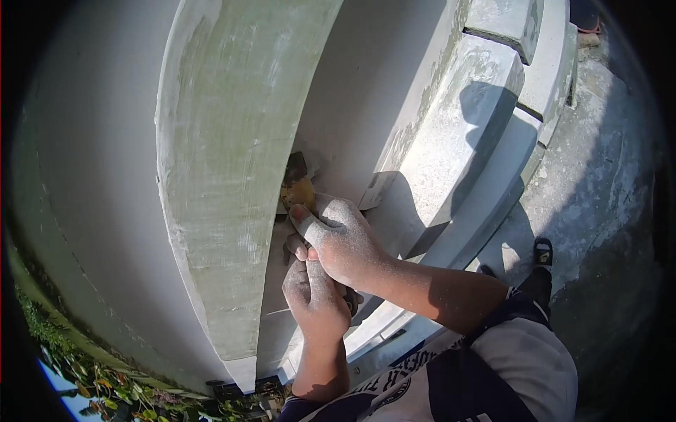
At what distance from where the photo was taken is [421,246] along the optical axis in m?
0.308

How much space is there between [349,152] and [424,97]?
125mm

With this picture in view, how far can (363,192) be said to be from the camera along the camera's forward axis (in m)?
0.300

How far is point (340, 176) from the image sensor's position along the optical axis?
26.0 cm

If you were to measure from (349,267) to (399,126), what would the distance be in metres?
0.182

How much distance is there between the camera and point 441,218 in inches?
11.02

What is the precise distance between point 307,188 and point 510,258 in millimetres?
1238

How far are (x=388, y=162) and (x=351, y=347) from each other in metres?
0.897

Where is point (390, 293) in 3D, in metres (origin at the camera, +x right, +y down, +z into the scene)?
(0.053, 0.082, 0.204)

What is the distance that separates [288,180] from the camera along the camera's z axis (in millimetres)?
212

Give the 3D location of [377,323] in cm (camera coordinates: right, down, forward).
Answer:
(14.3, 40.4, 70.8)

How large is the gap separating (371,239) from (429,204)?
11.8 centimetres

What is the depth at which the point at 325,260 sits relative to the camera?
0.602ft

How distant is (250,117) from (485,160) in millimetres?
289

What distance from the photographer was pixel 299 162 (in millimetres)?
212

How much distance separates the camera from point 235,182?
0.112m

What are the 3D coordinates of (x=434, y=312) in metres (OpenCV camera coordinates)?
(0.113, 0.118, 0.218)

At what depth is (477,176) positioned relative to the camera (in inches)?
10.09
